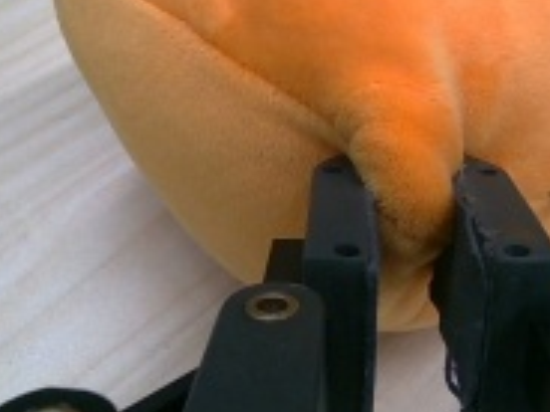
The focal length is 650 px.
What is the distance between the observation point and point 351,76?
94 millimetres

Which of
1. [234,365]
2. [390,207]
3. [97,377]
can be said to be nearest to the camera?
[234,365]

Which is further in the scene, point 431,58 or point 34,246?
point 34,246

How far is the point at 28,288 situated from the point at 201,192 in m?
0.069

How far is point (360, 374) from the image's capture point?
0.080 metres

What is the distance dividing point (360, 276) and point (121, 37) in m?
0.062

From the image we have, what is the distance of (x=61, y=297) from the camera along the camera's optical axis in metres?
0.166

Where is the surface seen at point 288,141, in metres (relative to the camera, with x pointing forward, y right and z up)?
(0.103, 0.002, 0.010)

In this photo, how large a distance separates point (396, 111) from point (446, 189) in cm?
1.3

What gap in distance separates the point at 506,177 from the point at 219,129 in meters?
0.047

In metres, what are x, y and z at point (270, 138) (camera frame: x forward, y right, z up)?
(0.104, 0.000, 0.011)

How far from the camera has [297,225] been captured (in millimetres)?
113

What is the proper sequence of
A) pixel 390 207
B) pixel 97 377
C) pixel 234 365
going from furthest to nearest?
pixel 97 377 → pixel 390 207 → pixel 234 365

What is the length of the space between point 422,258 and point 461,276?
1.2cm

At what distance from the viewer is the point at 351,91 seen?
3.70 inches

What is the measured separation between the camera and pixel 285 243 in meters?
0.095

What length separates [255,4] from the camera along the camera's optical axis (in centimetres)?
9.7

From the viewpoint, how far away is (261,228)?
11.8 cm

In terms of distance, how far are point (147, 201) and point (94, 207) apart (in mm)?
14

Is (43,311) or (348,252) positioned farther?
(43,311)

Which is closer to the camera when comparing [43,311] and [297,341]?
[297,341]

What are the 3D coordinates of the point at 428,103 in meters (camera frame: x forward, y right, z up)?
(0.091, 0.022, 0.015)

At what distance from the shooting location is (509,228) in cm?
8.0
